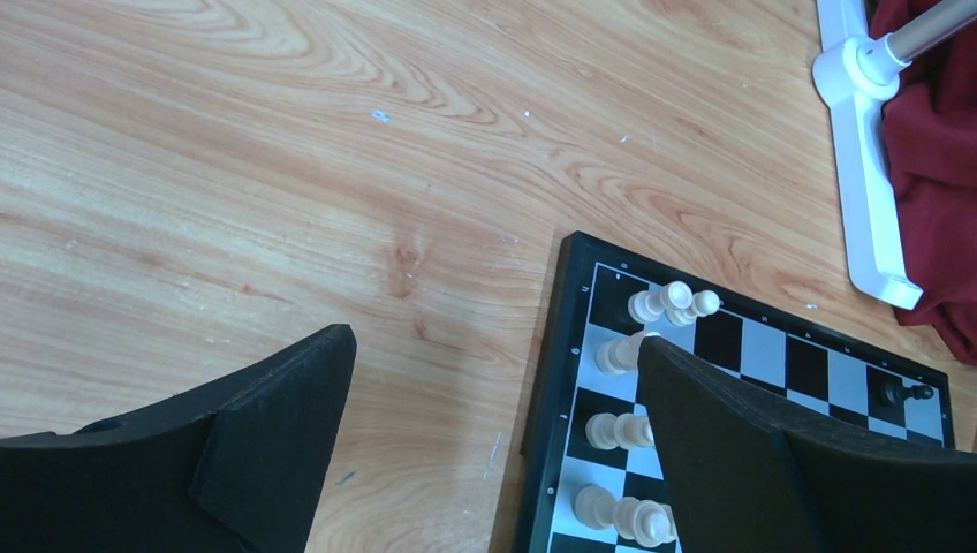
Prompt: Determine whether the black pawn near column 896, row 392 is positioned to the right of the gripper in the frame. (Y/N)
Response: Y

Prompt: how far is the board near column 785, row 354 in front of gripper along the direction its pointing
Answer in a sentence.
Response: The gripper's remaining advance to be level with the board near column 785, row 354 is 2.7 inches.

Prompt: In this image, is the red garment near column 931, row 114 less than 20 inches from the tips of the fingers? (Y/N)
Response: Y

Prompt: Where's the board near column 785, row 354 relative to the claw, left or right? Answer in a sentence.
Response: To bring the tool in line with the board near column 785, row 354, nudge it right.

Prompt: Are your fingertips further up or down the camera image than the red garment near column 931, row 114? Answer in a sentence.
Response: In the camera image, the fingertips appear further down.

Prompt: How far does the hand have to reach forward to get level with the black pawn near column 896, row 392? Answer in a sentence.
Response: The approach depth from the fingertips to the black pawn near column 896, row 392 is about 2.4 inches.

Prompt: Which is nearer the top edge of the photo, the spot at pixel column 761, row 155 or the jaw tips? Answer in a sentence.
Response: The spot at pixel column 761, row 155 is nearer the top of the photo than the jaw tips.

